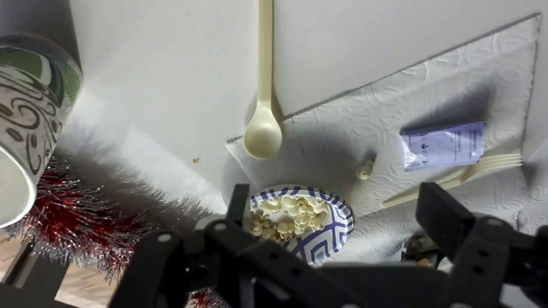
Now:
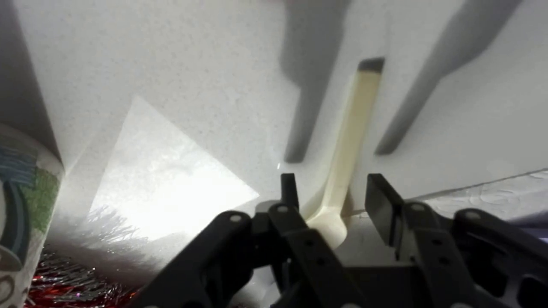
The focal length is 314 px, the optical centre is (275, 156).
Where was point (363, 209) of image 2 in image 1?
[293, 114]
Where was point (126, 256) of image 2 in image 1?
[126, 173]
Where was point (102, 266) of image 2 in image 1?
[108, 184]
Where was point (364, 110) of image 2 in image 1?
[265, 15]
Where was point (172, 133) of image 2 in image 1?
[150, 43]
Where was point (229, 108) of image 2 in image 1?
[183, 20]
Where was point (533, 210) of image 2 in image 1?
[421, 109]
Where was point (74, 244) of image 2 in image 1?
[88, 159]
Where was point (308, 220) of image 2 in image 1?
[252, 119]
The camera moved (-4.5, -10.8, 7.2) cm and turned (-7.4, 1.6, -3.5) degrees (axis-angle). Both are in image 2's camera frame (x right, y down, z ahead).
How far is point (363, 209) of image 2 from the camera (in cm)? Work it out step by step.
Same point in image 1: (293, 114)
Lens distortion: small
With the camera's turn undone = (293, 114) rotated by (7.4, -1.6, 3.5) degrees = (288, 73)
Parallax in y = 73 - 209 = -136 px
Pixels from centre = 73 - 156 = -83 px
Depth = (focal length · move down - pixels from centre · move ahead) / parallax = (314 · (-10.8) - (-83) · 7.2) / (-136) = (-3391.2 - (-597.6)) / (-136) = -2793.6 / (-136) = 20.5 cm
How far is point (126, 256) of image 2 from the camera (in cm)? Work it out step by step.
Same point in image 1: (126, 173)
Lens distortion: small
With the camera's turn undone = (126, 173) rotated by (7.4, -1.6, 3.5) degrees = (115, 123)
Parallax in y = 123 - 256 = -133 px
Pixels from centre = 123 - 156 = -33 px
Depth = (focal length · move down - pixels from centre · move ahead) / parallax = (314 · (-10.8) - (-33) · 7.2) / (-133) = (-3391.2 - (-237.6)) / (-133) = -3153.6 / (-133) = 23.7 cm
